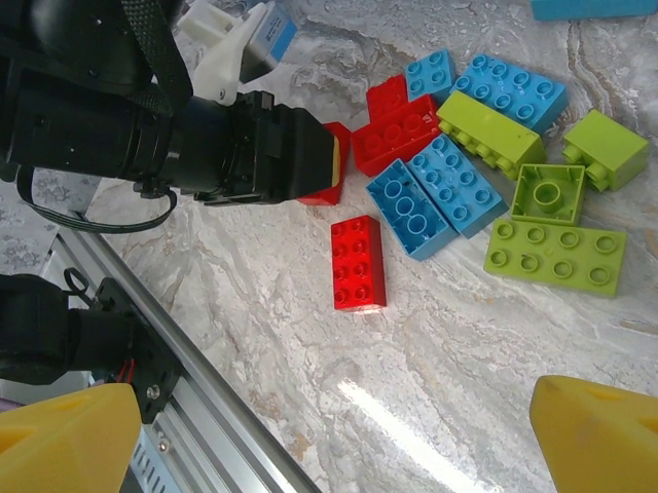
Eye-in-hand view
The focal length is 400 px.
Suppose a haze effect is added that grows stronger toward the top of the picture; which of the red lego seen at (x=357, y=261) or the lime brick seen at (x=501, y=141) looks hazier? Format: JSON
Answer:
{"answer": "the lime brick"}
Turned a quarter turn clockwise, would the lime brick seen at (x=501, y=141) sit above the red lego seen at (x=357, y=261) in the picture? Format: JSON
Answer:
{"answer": "no"}
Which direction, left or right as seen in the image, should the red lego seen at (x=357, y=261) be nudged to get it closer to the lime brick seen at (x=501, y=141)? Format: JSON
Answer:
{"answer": "right"}
